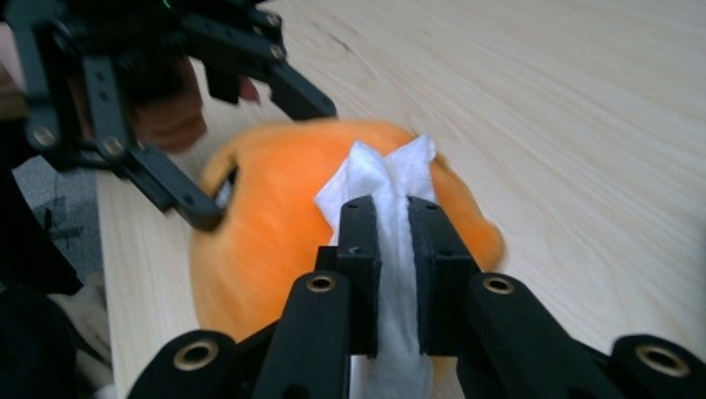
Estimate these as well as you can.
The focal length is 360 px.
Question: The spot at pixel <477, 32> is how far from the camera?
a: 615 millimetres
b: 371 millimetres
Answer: b

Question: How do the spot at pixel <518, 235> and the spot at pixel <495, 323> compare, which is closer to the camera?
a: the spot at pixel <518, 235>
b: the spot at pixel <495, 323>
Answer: b

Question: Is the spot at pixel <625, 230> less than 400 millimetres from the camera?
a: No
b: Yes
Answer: b

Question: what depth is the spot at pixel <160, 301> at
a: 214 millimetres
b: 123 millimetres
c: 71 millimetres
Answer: a

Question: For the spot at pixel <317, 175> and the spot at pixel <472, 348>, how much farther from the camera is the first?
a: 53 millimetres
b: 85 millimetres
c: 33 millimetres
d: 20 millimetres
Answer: a

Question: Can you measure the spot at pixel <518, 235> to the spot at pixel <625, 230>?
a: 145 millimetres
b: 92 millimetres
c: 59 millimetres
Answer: c

